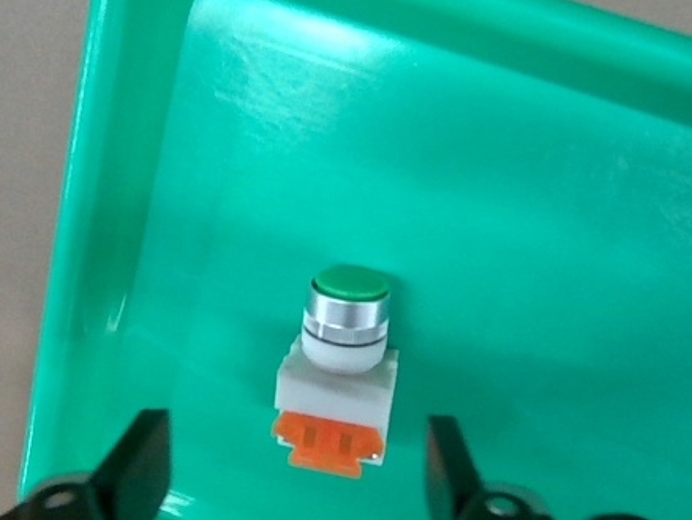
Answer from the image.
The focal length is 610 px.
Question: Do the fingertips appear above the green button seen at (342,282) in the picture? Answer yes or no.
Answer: No.

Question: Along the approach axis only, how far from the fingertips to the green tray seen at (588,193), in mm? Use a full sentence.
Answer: Along where the gripper points, the separation between its tips and the green tray seen at (588,193) is 32 mm.

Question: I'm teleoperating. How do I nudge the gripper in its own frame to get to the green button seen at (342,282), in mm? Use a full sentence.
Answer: In the end effector's own frame, reaching the green button seen at (342,282) takes a move of 12 mm right, 43 mm up and 40 mm forward.

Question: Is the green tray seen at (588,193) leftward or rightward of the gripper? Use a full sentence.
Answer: To reach the green tray seen at (588,193), the hand has to go right.

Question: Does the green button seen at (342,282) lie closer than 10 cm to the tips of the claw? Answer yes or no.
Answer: yes

